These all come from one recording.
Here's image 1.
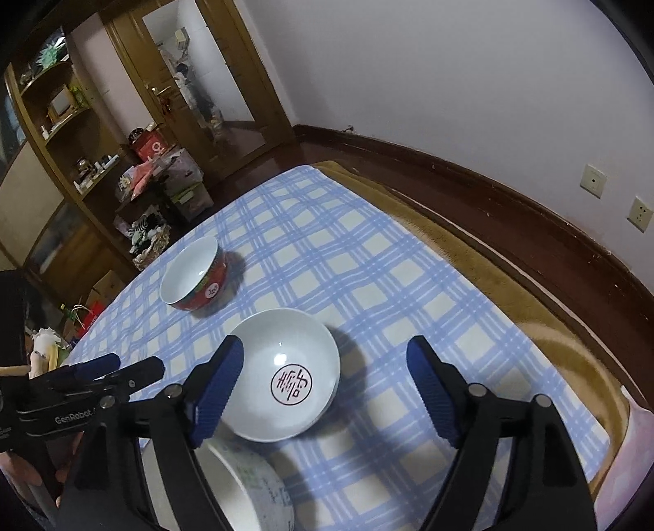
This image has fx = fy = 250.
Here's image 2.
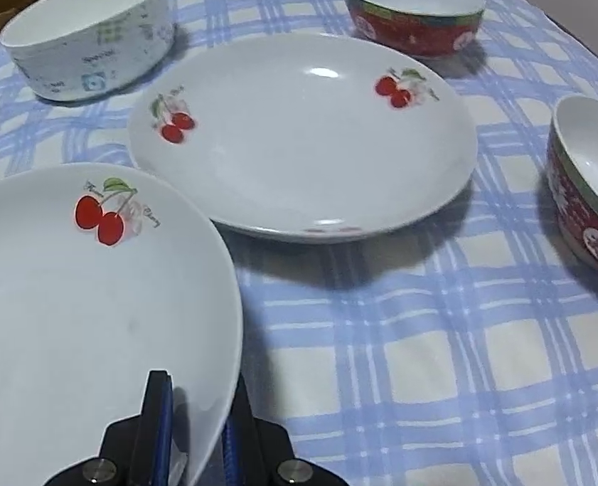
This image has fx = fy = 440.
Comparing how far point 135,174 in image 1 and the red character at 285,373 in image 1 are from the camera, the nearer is the red character at 285,373 in image 1.
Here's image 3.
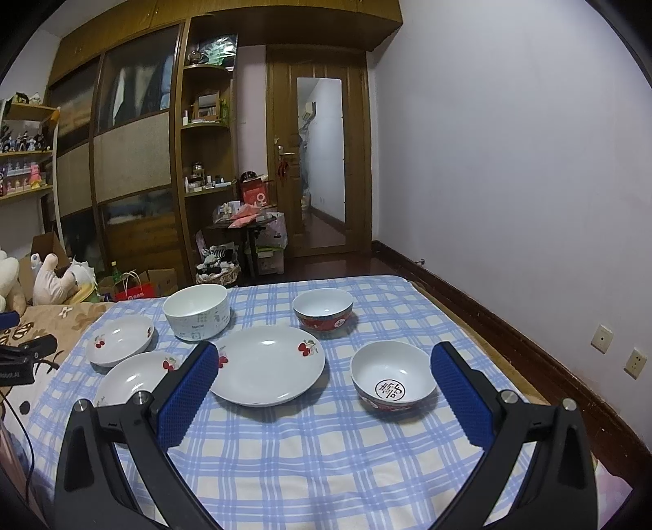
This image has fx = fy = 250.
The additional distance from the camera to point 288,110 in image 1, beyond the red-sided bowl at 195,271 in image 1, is 149.4 centimeters.
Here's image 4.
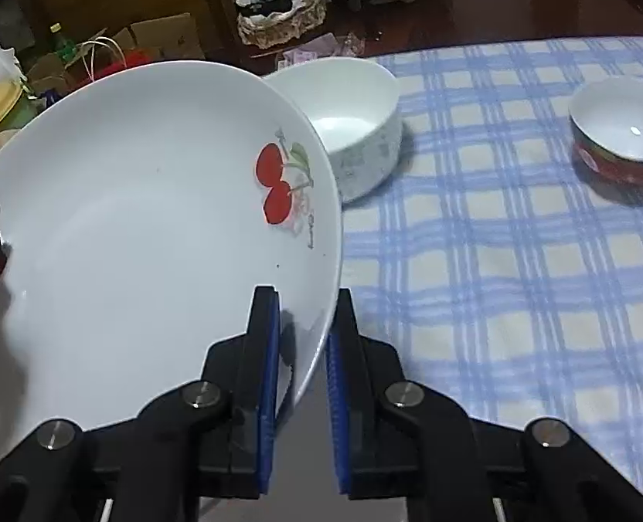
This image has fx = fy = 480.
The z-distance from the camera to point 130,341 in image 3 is 41.7 centimeters.
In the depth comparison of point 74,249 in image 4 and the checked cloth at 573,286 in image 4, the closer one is point 74,249 in image 4.
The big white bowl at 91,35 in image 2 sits 26.2 centimeters from the camera.
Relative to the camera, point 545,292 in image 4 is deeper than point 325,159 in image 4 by 16.6 centimeters.
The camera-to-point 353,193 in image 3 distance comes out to 220.9 centimeters.
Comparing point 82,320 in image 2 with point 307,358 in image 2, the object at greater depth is point 307,358 in image 2.
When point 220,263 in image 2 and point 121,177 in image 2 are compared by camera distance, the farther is point 121,177 in image 2.
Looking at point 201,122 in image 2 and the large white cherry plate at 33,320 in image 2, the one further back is point 201,122 in image 2.
